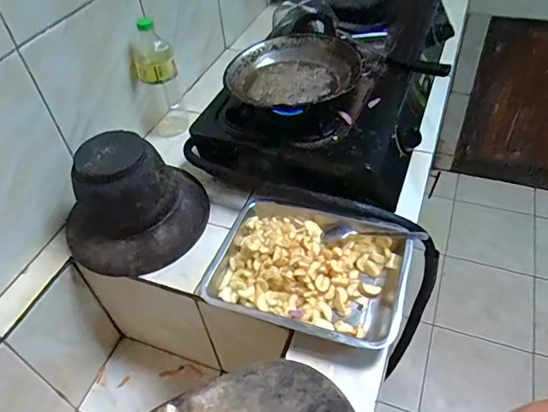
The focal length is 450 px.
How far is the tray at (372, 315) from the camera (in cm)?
68.0
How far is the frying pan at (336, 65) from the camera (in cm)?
79.2
